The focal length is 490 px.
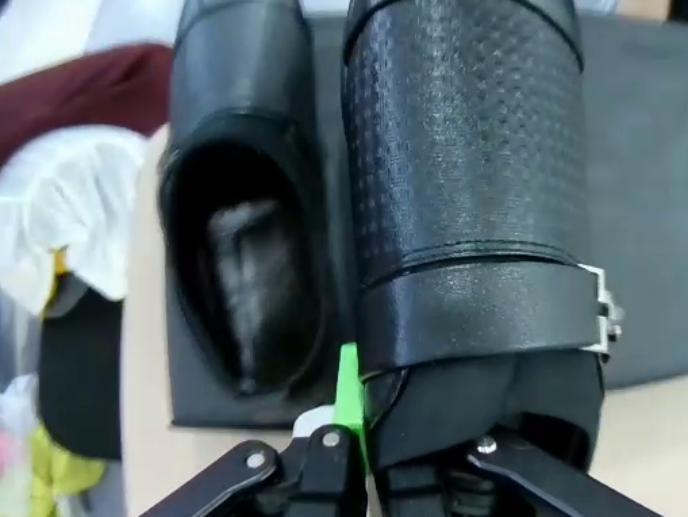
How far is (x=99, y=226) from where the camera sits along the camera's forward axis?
774mm

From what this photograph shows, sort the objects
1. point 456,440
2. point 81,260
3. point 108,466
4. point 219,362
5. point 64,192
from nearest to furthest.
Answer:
point 456,440 < point 219,362 < point 64,192 < point 81,260 < point 108,466

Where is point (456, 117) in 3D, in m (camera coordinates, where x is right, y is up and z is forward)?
(0.025, 0.032, 0.107)

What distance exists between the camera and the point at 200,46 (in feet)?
0.77

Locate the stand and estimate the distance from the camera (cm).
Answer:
[681,177], 27.2 cm

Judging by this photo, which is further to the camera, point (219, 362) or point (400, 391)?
point (219, 362)

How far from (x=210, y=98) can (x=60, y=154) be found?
0.58 metres

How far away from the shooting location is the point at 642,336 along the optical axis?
0.27 m

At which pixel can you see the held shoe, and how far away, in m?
(462, 167), 0.105 m

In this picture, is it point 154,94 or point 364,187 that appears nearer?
point 364,187

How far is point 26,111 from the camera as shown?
60.4 centimetres

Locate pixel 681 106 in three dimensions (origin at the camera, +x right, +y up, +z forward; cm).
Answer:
(23.4, 10.4, 27.3)

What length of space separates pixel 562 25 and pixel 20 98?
76.3cm

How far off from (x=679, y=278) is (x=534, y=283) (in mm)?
250

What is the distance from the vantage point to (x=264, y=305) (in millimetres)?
256

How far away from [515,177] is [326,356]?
191 millimetres

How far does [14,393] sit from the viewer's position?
3.441 ft

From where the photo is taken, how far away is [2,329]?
3.824ft

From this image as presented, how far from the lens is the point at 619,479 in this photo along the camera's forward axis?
0.30m
